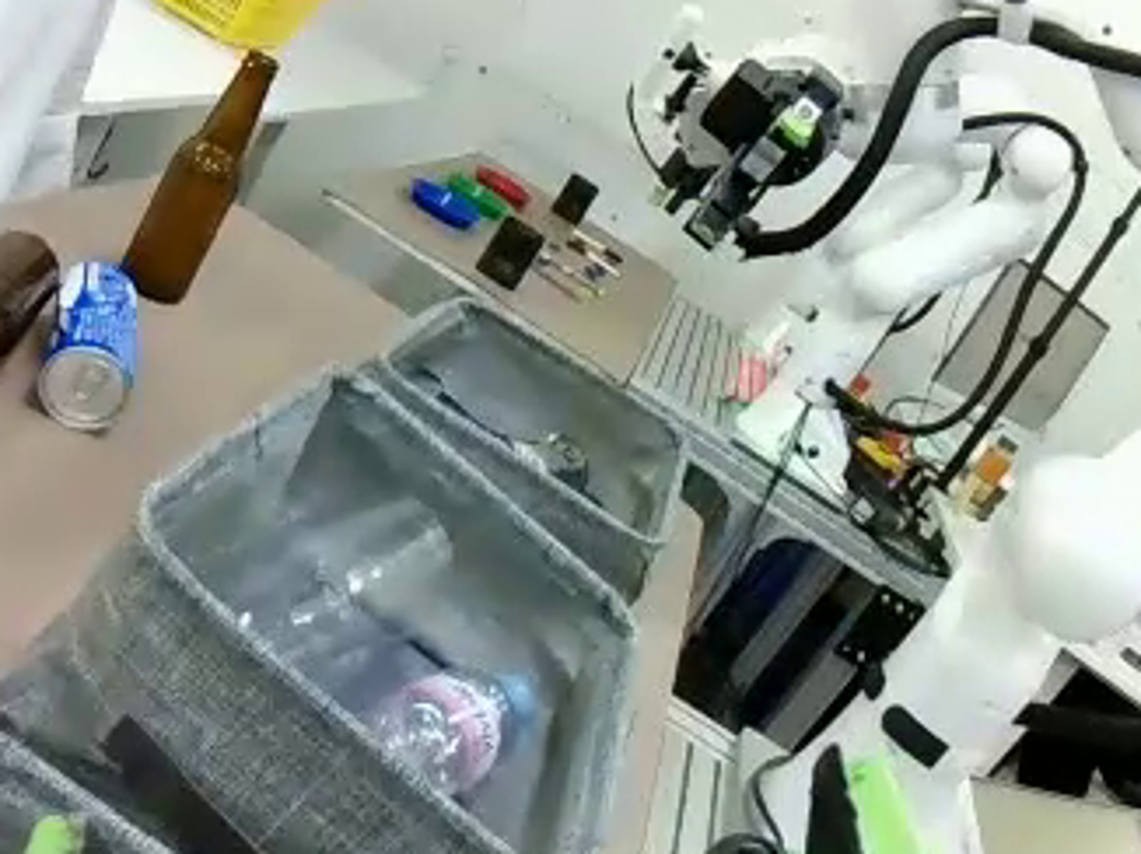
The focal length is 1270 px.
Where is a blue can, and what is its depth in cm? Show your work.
Position in the image: (92, 344)
Edge pixels: (50, 336), (138, 358)
Size in pixels = √((138 - 50)² + (358 - 336)²) = 91 px
Actual size ≈ 5.2 cm
Distance = focal length × actual size / size in pixels = 1270 × 5.2 / 91 = 72.6 cm
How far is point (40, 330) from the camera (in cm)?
77.7
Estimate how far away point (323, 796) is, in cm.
42.8
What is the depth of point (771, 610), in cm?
235.5
